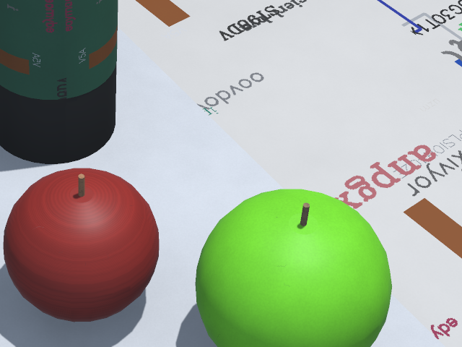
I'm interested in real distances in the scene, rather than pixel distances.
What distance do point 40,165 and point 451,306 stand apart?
0.198m

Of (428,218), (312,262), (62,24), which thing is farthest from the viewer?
(428,218)

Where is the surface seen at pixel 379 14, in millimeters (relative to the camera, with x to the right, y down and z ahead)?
(80, -85, 717)

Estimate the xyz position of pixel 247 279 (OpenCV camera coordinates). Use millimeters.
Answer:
(6, 39, 496)

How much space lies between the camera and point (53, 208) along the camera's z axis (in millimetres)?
520

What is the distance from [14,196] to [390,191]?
0.571ft

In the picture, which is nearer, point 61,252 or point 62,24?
point 61,252

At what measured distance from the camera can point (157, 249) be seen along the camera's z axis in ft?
1.771

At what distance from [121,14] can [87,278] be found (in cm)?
22.3

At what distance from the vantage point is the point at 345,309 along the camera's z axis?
496mm

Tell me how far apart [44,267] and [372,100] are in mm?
221

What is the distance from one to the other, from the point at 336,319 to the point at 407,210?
0.132 meters

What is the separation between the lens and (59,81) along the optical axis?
583 millimetres

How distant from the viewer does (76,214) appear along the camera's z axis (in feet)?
1.700

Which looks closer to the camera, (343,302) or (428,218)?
(343,302)

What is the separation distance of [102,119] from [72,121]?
0.019 m

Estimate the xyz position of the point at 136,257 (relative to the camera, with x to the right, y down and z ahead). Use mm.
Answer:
(-37, 33, 525)

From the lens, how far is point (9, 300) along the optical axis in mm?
559

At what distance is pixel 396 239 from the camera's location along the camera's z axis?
60.1cm

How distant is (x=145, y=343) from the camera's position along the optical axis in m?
0.548

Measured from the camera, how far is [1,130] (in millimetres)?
615

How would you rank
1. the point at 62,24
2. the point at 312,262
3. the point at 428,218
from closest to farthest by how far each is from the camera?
the point at 312,262, the point at 62,24, the point at 428,218

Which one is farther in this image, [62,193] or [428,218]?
[428,218]
